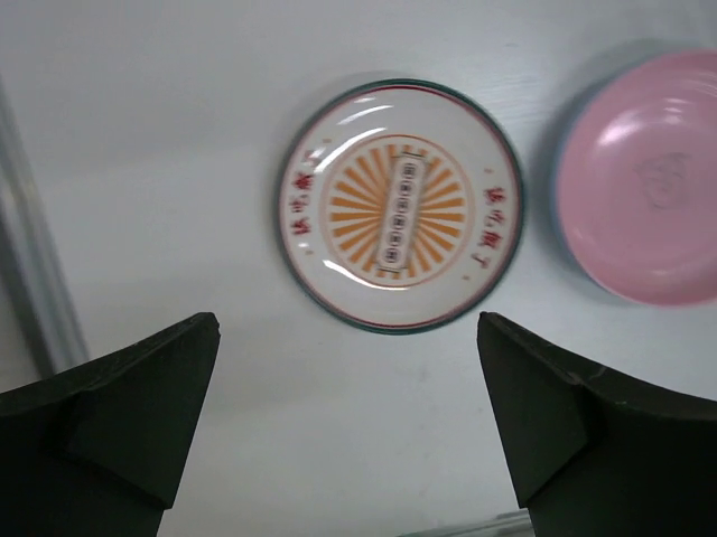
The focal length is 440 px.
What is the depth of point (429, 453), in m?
0.407
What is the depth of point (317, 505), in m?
0.411
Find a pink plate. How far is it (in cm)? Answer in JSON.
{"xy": [635, 185], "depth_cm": 36.0}
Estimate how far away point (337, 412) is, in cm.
39.4
